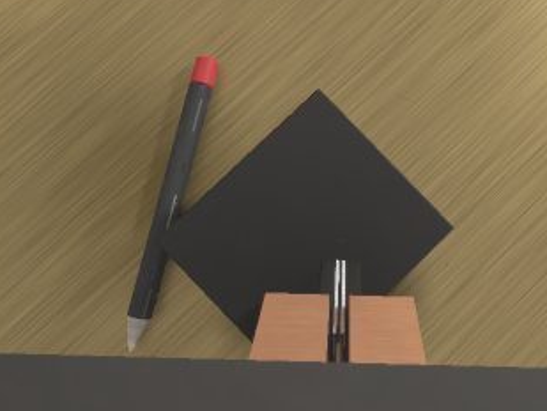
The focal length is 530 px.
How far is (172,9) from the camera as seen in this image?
22.1 cm

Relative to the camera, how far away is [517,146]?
0.677 feet

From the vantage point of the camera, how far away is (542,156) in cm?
20.5

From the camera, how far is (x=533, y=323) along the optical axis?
0.669 ft

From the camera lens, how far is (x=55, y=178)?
22.3 cm

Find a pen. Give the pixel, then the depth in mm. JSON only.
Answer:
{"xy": [170, 193], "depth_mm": 209}

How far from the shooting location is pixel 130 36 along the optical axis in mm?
222

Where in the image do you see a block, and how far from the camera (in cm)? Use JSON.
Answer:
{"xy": [303, 218], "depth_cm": 15.4}

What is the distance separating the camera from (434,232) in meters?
0.15
